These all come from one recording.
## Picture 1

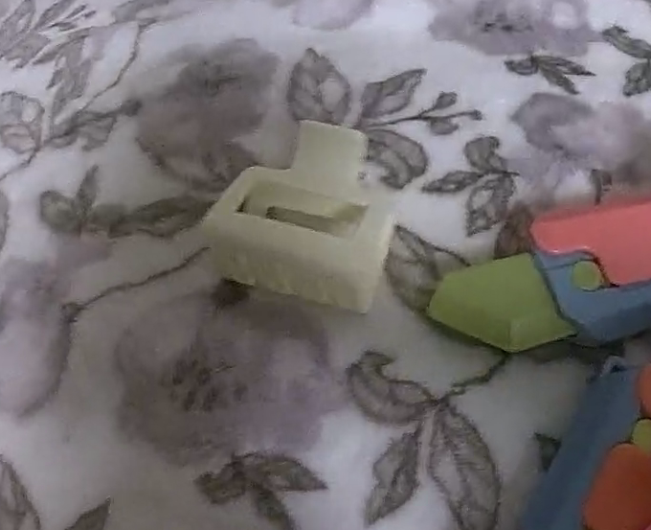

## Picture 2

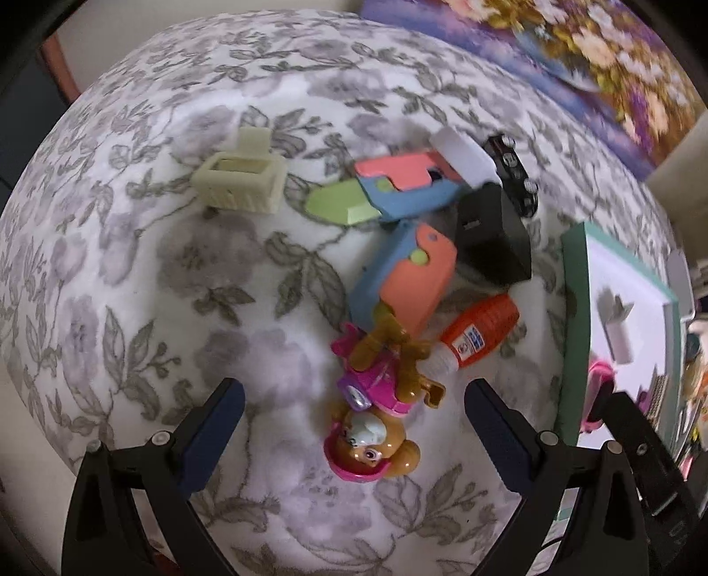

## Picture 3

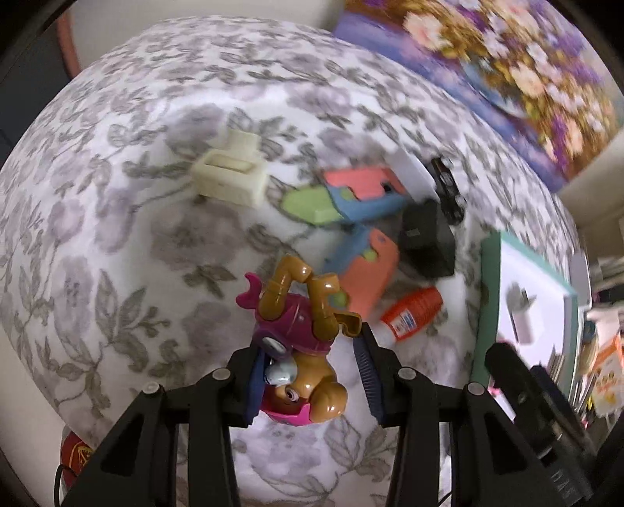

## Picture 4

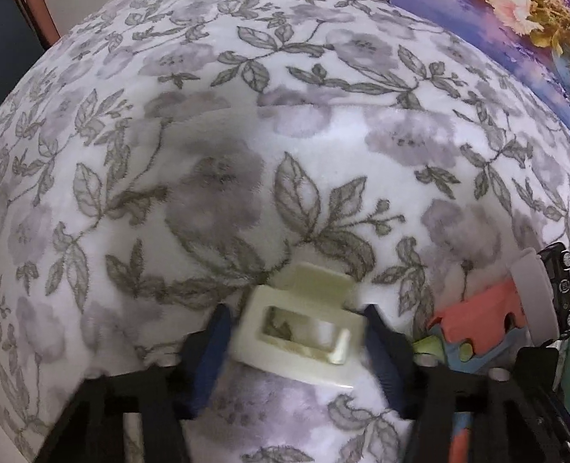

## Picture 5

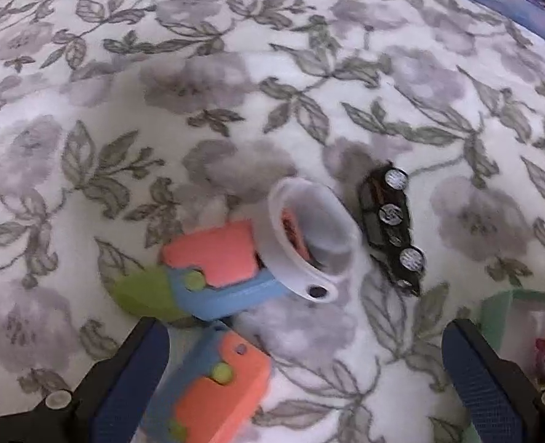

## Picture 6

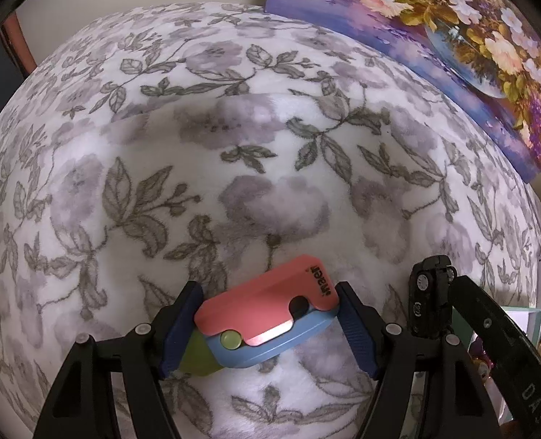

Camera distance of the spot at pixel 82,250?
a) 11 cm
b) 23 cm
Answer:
a) 11 cm
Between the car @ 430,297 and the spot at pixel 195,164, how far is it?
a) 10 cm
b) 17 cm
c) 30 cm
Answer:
b) 17 cm
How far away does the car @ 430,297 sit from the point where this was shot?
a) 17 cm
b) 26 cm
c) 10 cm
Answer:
c) 10 cm
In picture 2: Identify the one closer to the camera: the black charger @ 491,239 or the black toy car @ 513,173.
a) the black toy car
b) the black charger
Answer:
b) the black charger
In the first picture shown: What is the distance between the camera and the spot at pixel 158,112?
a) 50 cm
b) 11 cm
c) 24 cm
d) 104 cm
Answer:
c) 24 cm
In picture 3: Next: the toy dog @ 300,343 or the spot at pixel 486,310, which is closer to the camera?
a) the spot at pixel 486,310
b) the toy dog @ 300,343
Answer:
b) the toy dog @ 300,343
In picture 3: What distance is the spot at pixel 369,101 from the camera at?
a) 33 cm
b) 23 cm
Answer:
b) 23 cm
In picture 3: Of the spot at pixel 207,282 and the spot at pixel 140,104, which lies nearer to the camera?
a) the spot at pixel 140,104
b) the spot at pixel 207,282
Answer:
b) the spot at pixel 207,282
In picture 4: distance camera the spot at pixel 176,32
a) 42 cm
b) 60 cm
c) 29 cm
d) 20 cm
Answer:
d) 20 cm
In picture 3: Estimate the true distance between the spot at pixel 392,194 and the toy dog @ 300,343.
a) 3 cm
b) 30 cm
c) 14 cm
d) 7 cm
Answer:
c) 14 cm
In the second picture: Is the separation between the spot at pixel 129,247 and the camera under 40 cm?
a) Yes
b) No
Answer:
a) Yes
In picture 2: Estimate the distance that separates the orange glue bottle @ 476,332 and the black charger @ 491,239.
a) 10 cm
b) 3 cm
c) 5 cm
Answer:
c) 5 cm
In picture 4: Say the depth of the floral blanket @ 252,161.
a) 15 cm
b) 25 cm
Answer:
a) 15 cm
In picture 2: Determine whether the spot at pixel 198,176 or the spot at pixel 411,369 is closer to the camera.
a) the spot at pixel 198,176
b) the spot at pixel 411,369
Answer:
b) the spot at pixel 411,369
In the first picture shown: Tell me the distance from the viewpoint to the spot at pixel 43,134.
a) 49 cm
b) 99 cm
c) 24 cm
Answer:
c) 24 cm
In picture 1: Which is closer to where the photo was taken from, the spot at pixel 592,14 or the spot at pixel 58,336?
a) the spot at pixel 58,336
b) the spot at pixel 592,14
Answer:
a) the spot at pixel 58,336
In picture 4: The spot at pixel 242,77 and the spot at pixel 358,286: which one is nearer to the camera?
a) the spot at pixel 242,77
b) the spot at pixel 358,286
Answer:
b) the spot at pixel 358,286
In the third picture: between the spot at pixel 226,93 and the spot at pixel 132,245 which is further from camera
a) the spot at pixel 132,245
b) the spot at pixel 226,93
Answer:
b) the spot at pixel 226,93
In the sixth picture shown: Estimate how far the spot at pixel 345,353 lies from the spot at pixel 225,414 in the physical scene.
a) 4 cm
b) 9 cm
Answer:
b) 9 cm
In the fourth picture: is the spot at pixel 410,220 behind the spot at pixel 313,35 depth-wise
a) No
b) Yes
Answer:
a) No
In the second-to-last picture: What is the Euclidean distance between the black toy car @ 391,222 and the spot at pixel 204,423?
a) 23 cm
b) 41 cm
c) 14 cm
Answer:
c) 14 cm
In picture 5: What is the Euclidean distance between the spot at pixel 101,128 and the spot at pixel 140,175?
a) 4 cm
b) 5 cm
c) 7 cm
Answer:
b) 5 cm
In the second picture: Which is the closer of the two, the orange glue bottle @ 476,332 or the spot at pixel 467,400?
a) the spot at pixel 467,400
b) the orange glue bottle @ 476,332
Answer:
a) the spot at pixel 467,400
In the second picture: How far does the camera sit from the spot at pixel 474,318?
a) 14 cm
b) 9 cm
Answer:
a) 14 cm
